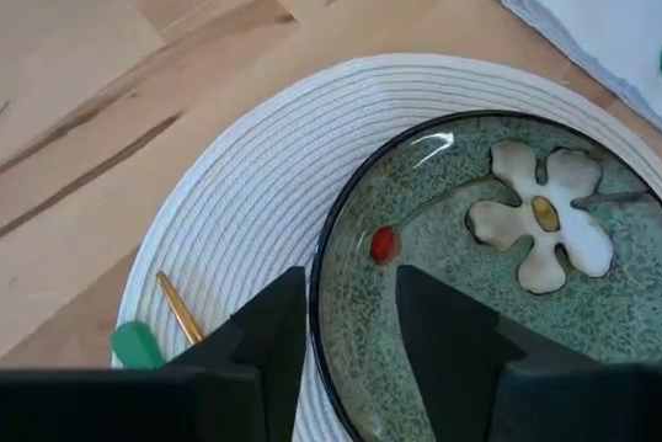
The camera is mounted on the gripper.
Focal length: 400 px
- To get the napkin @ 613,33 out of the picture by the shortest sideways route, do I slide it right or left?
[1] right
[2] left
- [1] right
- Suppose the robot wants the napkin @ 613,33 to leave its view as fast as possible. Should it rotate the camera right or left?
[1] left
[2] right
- [1] left
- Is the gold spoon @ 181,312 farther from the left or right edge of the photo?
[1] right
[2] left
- [1] right
